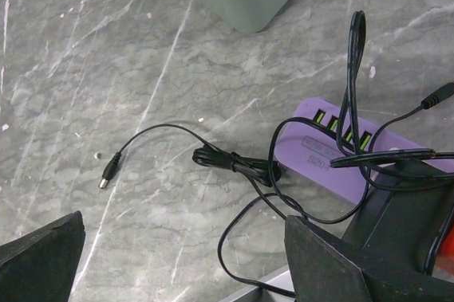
(1) If the robot visits the purple USB hub at (305,152) first and then the black plug at (448,88), which way does it travel between them, right or left?
Solution: right
(2) Is it true or false that the purple USB hub at (305,152) lies on the side of the black plug at (448,88) opposite the right?
Solution: true
